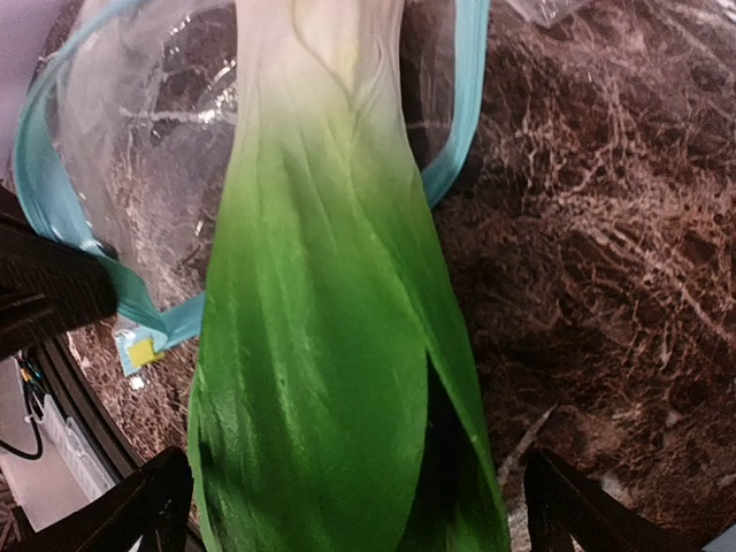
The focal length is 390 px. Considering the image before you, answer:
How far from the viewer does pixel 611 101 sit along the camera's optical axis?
98 millimetres

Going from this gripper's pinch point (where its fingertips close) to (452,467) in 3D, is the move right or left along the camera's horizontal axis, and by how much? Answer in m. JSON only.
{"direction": "right", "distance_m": 0.020}

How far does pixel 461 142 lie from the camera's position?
0.391ft

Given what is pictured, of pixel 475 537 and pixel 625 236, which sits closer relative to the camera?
pixel 475 537

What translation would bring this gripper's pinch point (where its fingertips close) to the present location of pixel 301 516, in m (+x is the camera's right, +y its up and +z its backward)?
(-0.011, 0.004, 0.025)

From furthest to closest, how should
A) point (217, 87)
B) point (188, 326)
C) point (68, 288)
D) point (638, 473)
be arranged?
point (217, 87)
point (188, 326)
point (638, 473)
point (68, 288)

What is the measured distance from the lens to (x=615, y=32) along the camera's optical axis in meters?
0.094

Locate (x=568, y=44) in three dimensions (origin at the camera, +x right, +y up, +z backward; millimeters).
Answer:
(70, 77, -102)

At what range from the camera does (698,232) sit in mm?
87

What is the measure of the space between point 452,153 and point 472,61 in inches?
1.38

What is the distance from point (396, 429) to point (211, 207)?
0.458 feet

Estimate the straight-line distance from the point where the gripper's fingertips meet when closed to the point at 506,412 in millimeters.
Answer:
53

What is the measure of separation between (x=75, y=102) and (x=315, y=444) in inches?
13.49

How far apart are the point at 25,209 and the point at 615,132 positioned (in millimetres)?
157

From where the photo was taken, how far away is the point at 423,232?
0.086m

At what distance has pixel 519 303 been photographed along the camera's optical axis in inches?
4.49

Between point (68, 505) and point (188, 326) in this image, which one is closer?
point (188, 326)

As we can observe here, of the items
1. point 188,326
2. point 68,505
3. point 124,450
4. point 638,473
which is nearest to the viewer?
point 638,473

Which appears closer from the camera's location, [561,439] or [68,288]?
[68,288]

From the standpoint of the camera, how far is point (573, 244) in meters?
0.106

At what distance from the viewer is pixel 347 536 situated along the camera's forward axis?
2.62 inches

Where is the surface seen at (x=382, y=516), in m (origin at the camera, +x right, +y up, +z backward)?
(0.005, -0.047, -0.067)

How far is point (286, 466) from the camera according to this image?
0.070 m

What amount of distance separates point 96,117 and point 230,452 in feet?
0.904

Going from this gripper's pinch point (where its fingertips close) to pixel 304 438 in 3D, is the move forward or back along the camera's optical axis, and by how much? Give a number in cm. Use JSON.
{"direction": "back", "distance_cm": 2.3}

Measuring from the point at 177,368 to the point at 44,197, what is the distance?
0.455 ft

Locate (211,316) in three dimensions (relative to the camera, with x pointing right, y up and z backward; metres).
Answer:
(-0.031, -0.009, -0.080)
